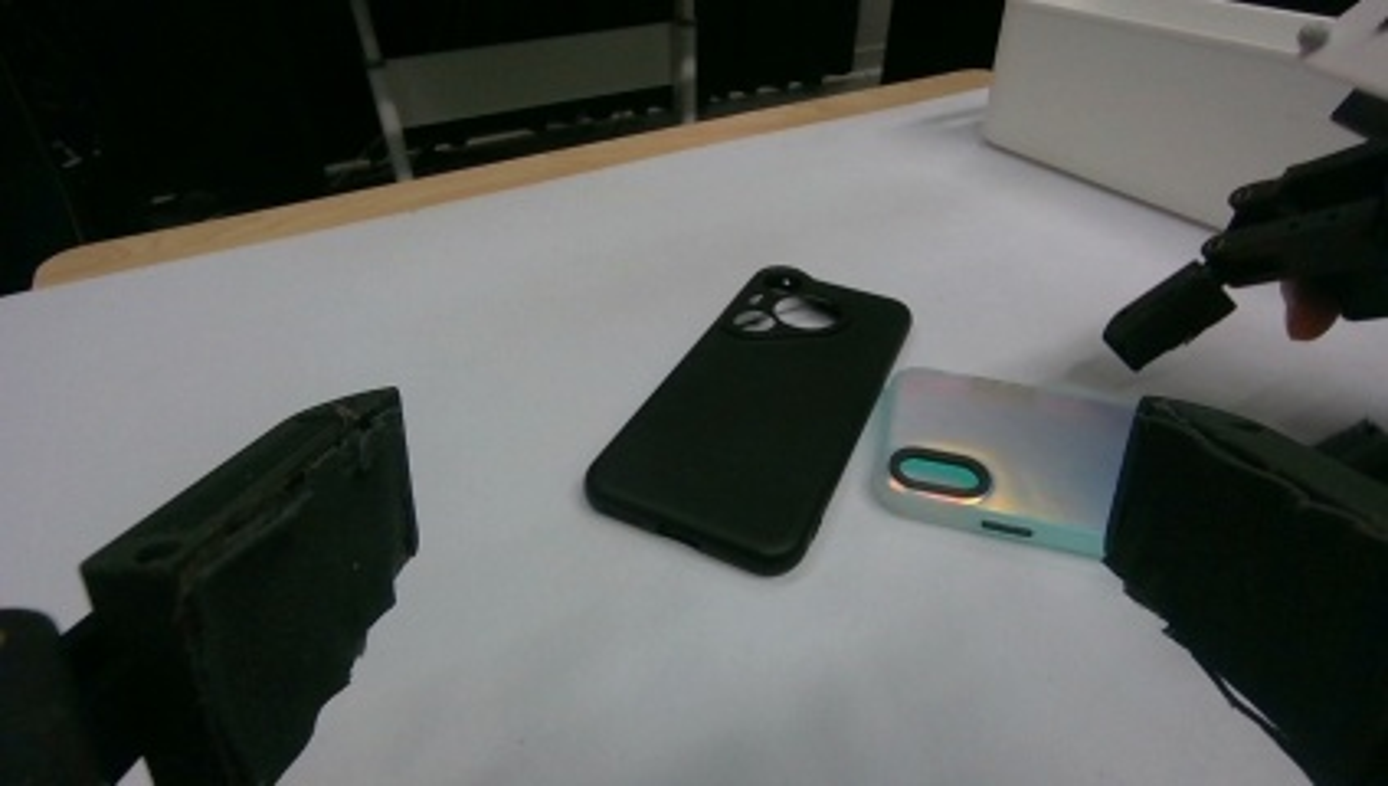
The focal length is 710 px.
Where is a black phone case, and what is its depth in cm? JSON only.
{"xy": [715, 473], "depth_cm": 23.6}
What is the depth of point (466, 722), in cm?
18.1
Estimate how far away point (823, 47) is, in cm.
246.7
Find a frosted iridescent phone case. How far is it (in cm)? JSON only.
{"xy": [1000, 456], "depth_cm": 24.6}
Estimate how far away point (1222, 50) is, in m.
0.36
